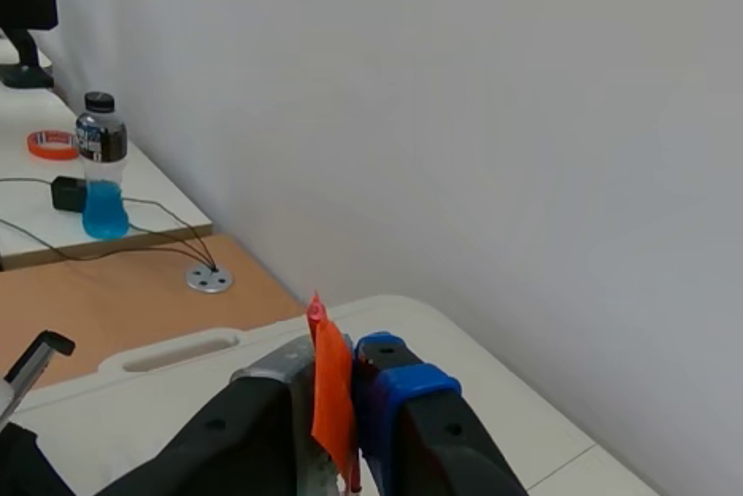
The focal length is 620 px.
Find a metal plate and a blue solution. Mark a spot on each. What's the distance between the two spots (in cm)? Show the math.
Metal plate: at (200, 279), depth: about 98.2 cm
Blue solution: at (105, 218), depth: about 98.6 cm
Offset in the image plane: about 18.3 cm
Depth offset = 98.6 - 98.2 = 0.4 cm
Distance = sqrt(offset in the image plane^2 + depth offset^2) = sqrt(18.3^2 + 0.4^2) = 18.3 cm
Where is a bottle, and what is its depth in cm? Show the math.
Position in the image: (102, 132)
Edges: (100, 92), (103, 239)
Size in the image = sqrt((103 - 100)^2 + (239 - 92)^2) = 147 px
Real size: about 22.4 cm
Distance from the camera = focal length * real size / size in the image = 620 * 22.4 / 147 = 94.5 cm
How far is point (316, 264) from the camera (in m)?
0.94
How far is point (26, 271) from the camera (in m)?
0.90
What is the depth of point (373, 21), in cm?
72.2
